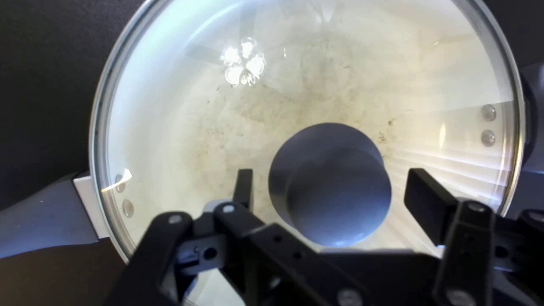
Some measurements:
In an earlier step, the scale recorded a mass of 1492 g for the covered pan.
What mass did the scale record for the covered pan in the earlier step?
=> The scale recorded a mass of 1492 g.
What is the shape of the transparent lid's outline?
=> The outline of the lid is round.
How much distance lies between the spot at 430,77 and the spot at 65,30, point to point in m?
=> About 0.278 m apart.
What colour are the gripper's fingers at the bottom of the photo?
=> Black
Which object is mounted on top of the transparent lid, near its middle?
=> A grey knob
